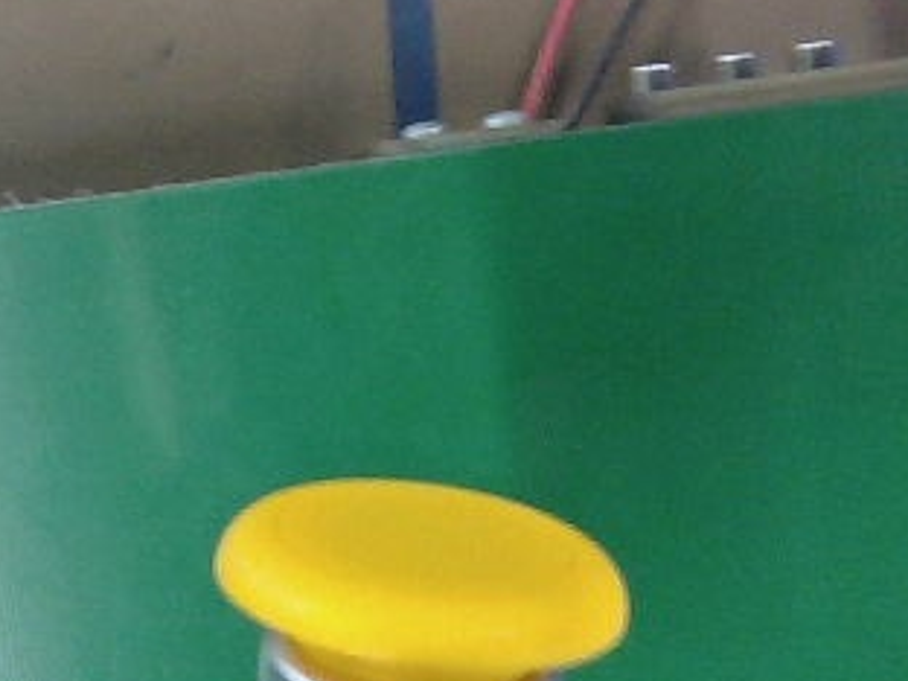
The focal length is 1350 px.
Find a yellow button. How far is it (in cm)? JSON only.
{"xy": [426, 598], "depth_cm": 13.4}
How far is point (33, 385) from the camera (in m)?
0.247
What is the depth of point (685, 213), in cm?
23.7
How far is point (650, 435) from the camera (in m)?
0.245
